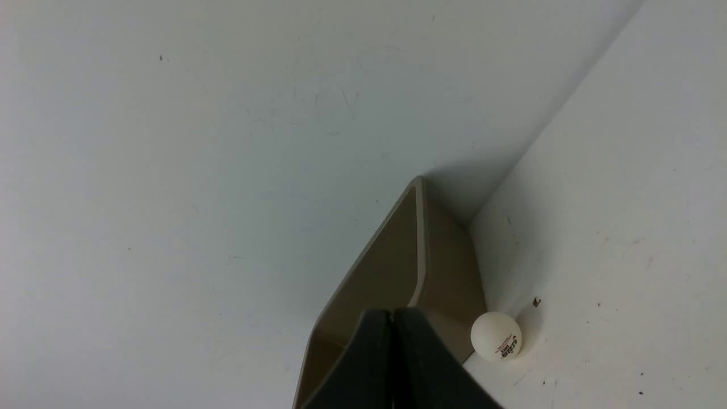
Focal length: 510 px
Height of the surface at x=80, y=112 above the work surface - 18.2 in
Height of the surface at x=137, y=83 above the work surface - 16.3 in
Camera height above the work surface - 9.6 in
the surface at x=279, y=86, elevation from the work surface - 10.9 in
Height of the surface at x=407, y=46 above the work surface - 6.9 in
